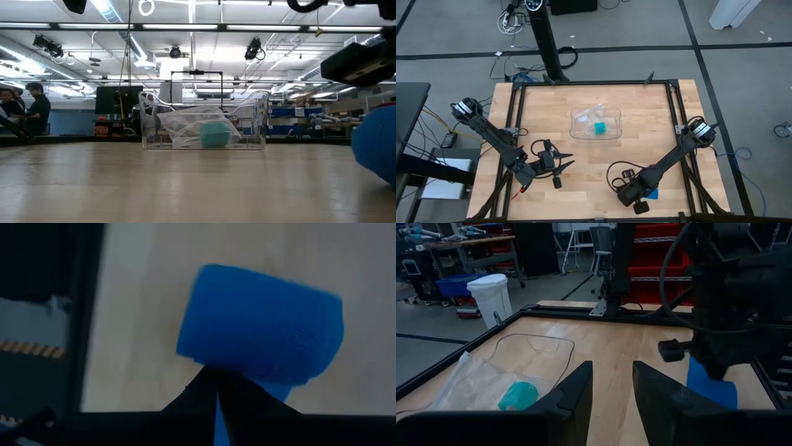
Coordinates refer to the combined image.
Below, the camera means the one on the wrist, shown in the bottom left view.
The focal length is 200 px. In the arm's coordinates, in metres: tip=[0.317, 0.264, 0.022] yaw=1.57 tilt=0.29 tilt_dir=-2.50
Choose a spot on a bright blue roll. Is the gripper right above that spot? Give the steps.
Bright blue roll: pixel (260, 323)
Spot straight below the gripper: (222, 360)
Error right in the image ≈ 0.019 m
Error up in the image ≈ 0.027 m
Image right, in the arm's axes = (cos(yaw), sin(yaw)) = (cos(1.57), sin(1.57)) = (0.001, 1.000)
Image up, in the arm's axes = (-sin(yaw), cos(yaw)) = (-1.000, 0.001)
Move = error right × image right + error up × image up = 0.019 × (0.001, 1.000) + 0.027 × (-1.000, 0.001) = (-0.027, 0.019) m
Target = tip + move = (0.317, 0.264) + (-0.027, 0.019) = (0.290, 0.283) m
Length of the move = √((-0.027)² + 0.019²) = 0.033 m
Lined up (within 0.02 m)? 0.033 ≥ 0.02, so no
